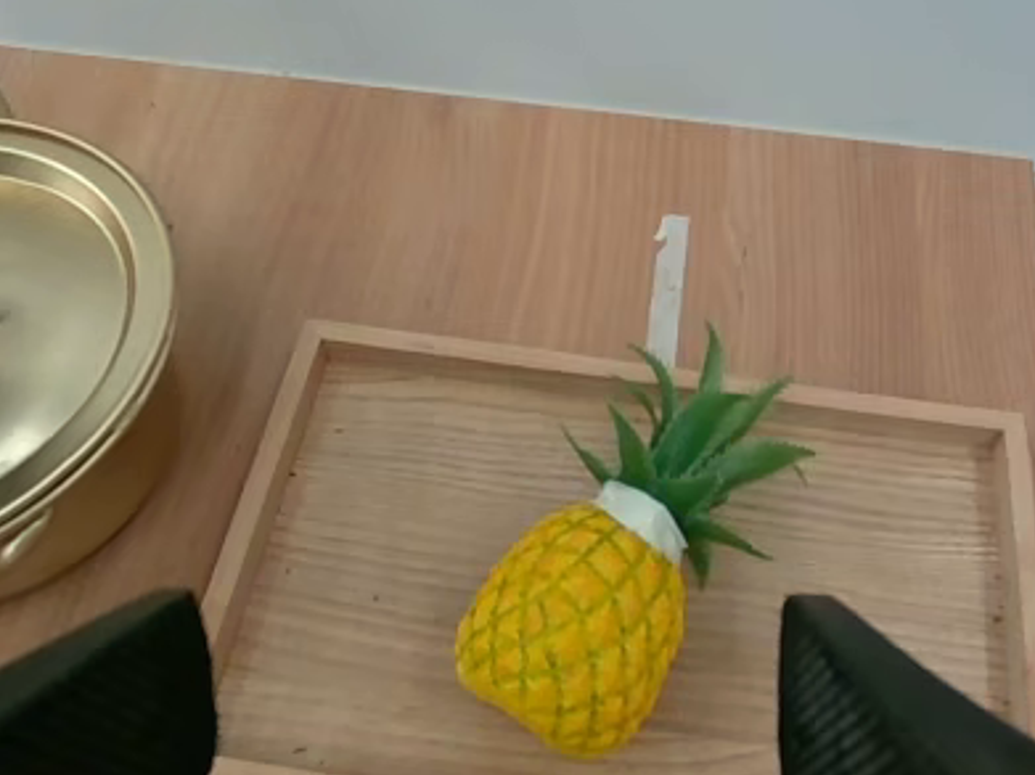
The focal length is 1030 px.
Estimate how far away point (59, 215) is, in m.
0.34
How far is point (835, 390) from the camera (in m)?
0.36
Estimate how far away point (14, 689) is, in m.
0.08
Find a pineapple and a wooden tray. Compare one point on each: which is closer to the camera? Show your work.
Pineapple: at (570, 630), depth: about 27.1 cm
Wooden tray: at (411, 450), depth: about 36.3 cm
Depths: 27.1 < 36.3
Closer: pineapple
